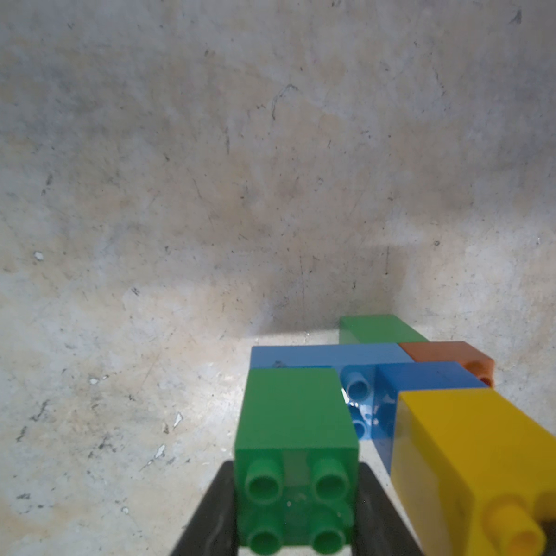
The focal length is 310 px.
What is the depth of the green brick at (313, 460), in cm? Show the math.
Physical size ~ 2.7 cm
Edge pixels: (235, 461), (357, 460)
Size in pixels = sqrt((357 - 235)**2 + (461 - 460)**2) = 122 px
Distance from the camera = focal length * physical size / size in pixels = 310 * 2.7 / 122 = 6.9 cm
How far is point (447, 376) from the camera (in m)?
0.097
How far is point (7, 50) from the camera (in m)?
0.127
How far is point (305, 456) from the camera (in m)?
0.067
